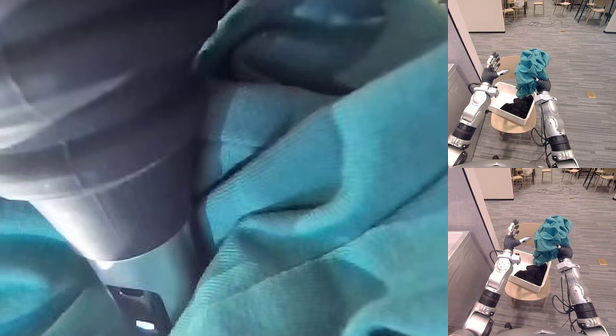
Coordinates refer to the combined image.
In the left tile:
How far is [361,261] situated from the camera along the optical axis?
61mm

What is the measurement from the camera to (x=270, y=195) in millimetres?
67

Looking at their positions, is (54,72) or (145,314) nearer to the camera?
(54,72)

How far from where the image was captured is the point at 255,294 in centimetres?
6.2

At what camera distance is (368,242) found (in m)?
0.062

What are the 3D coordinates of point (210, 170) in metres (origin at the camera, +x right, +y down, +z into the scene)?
(-0.003, 0.001, 0.072)

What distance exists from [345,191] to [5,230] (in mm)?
78

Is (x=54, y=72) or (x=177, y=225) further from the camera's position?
(x=177, y=225)

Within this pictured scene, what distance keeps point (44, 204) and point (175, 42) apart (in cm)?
3.8

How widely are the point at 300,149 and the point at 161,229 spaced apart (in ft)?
0.105

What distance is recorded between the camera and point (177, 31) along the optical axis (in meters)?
0.060

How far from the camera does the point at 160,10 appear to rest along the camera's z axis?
0.055 meters

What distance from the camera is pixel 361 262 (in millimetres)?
61

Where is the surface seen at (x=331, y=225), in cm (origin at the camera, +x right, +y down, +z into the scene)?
(1.9, 1.1, 6.2)

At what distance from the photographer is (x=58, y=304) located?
0.087 meters

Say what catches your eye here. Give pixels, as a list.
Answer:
- teal cloth [343, 283]

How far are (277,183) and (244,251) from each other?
15 millimetres
